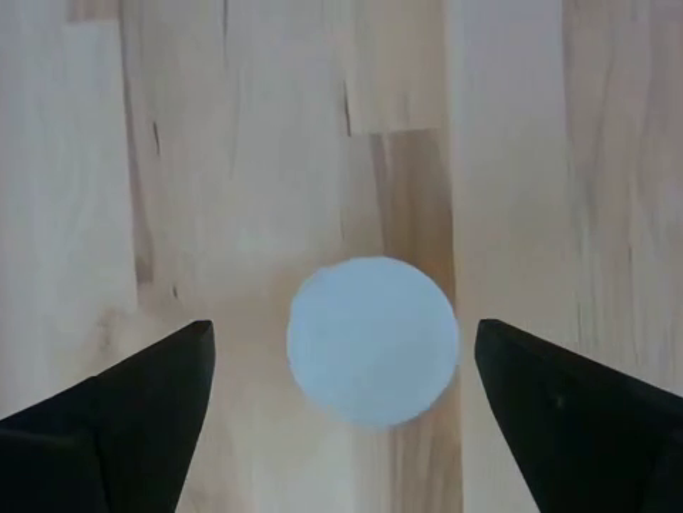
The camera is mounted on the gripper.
Is the spot at pixel (497,305) further back in the scene than the white cap located at (372,342)? Return a boolean.
True
Identify the one closer to the camera: the spot at pixel (332,240) or the spot at pixel (195,418). Use a full sentence.
Of the two, the spot at pixel (332,240) and the spot at pixel (195,418), the one nearest the camera is the spot at pixel (195,418).
What distance is the spot at pixel (618,298) from the camera at? Use a full sentence.
In camera coordinates, the spot at pixel (618,298) has a depth of 7.2 inches.
